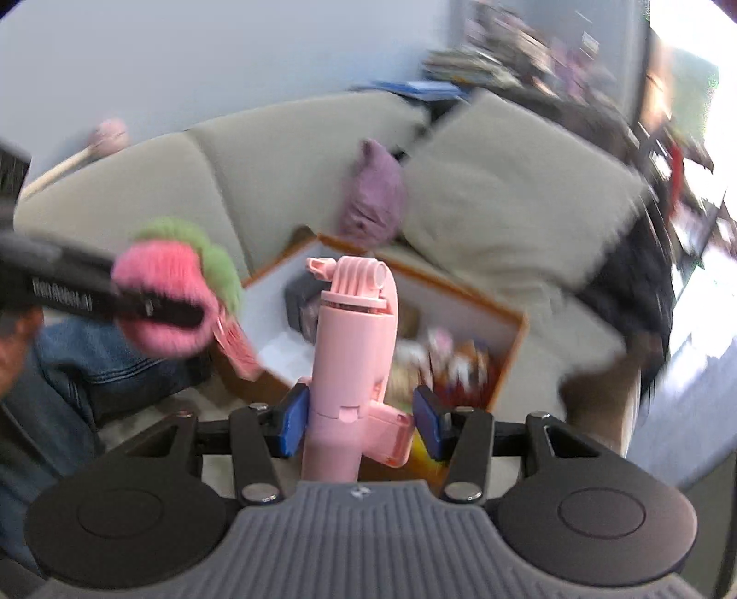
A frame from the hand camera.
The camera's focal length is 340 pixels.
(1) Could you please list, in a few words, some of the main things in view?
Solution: Sofa, cushions, open box of items, plush toy, grippers, person's jeans
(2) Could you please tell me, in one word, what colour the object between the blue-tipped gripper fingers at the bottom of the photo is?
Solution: Pink
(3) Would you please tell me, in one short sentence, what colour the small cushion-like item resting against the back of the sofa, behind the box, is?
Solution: It is purple.
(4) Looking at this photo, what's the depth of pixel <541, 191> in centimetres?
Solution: 48.9 cm
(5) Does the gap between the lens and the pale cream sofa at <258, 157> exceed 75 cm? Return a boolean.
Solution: False
